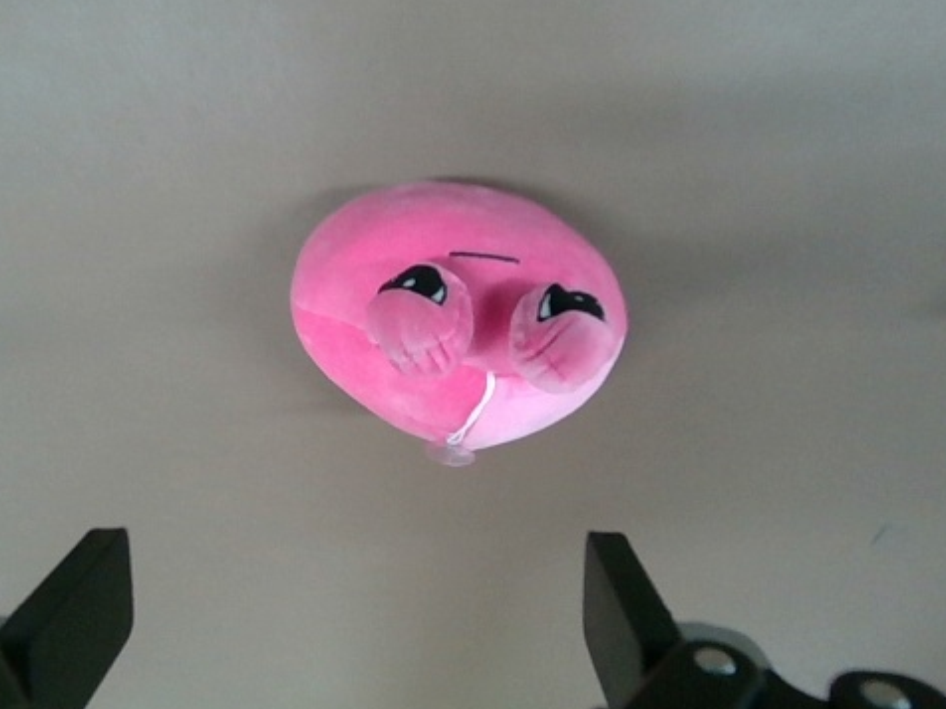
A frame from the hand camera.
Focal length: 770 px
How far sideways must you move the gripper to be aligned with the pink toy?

For the pink toy: 29 mm right.

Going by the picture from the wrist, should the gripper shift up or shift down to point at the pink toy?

I'd say up.

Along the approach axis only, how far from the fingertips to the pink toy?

The pink toy: 175 mm.

